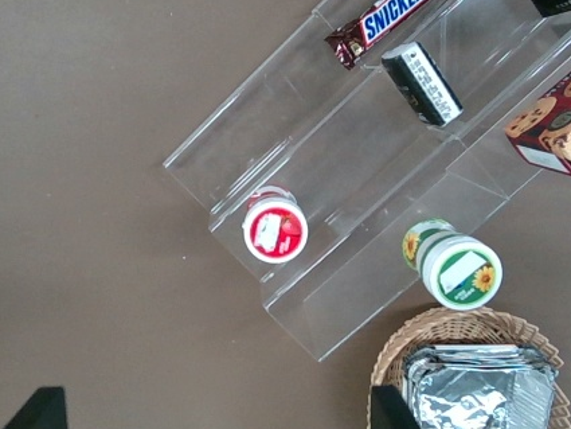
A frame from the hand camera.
> Roughly how far is the spot at pixel (x=71, y=401) from the spot at pixel (x=403, y=153) in the actual scene?
Measured in 3D, the distance from the spot at pixel (x=71, y=401) to the spot at pixel (x=403, y=153) is 0.499m.
> Give an estimate of the distance between the spot at pixel (x=73, y=143) and the spot at pixel (x=11, y=276).
The distance of the spot at pixel (x=73, y=143) from the spot at pixel (x=11, y=276) is about 0.177m.
> What's the distance from my viewpoint to the spot at pixel (x=73, y=143)?
In camera coordinates, the spot at pixel (x=73, y=143) has a depth of 0.577m.
> Let me check the distance from the spot at pixel (x=540, y=230) to the spot at pixel (x=165, y=300).
The vector from the spot at pixel (x=540, y=230) to the spot at pixel (x=165, y=300) has a length of 0.446m.
